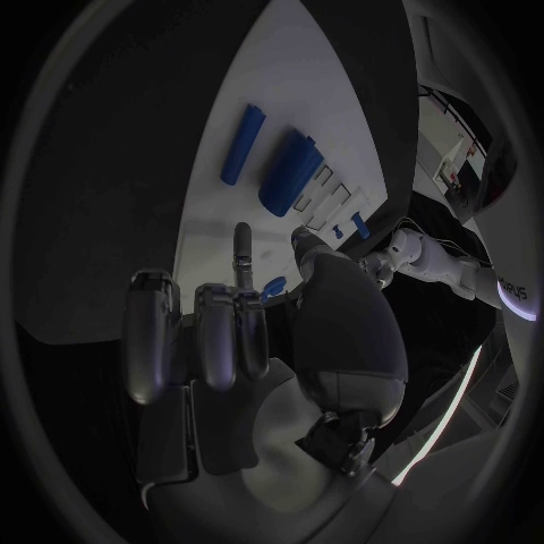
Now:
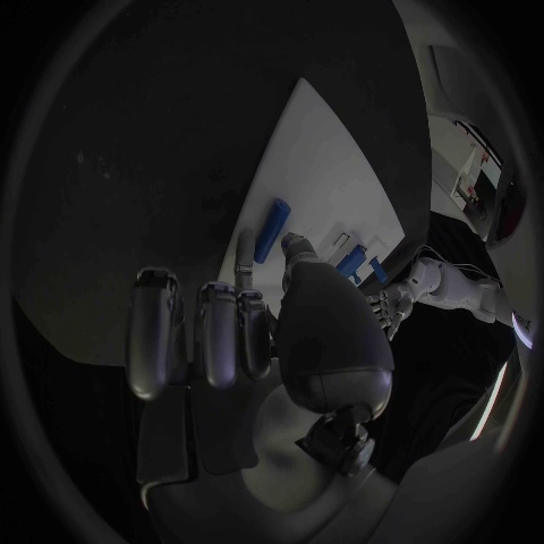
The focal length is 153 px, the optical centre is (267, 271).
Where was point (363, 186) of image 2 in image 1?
[348, 118]
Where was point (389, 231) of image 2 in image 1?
[373, 184]
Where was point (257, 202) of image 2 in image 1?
[227, 106]
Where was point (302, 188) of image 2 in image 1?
[279, 99]
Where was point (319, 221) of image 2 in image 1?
hidden
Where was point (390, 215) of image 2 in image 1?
[375, 166]
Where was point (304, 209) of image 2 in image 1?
[282, 126]
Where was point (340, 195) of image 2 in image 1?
[323, 120]
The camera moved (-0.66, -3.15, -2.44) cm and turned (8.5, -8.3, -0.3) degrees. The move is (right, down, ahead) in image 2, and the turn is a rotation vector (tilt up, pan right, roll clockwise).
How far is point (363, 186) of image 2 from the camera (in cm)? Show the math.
Same point in image 1: (348, 118)
Lens distortion: too large to triangulate
Estimated depth ≈ 14.2 cm
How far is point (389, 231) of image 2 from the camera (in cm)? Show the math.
Same point in image 1: (373, 184)
Lens distortion: too large to triangulate
Estimated depth ≈ 23.9 cm
